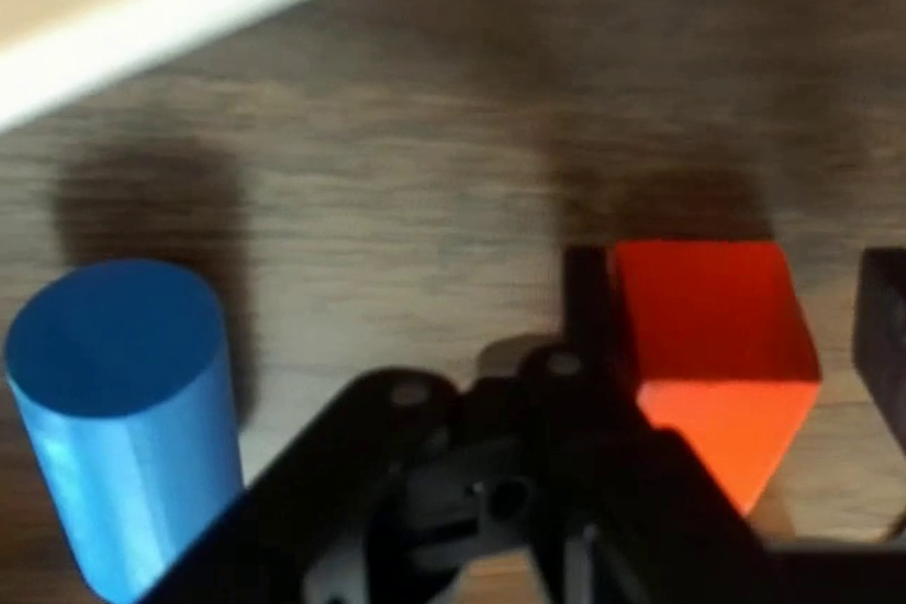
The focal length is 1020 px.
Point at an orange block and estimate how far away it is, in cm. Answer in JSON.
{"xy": [717, 315], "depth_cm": 15.8}
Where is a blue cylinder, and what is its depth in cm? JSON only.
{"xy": [123, 427], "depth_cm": 14.0}
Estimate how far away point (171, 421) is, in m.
0.145
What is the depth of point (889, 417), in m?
0.153
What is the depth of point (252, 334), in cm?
17.6
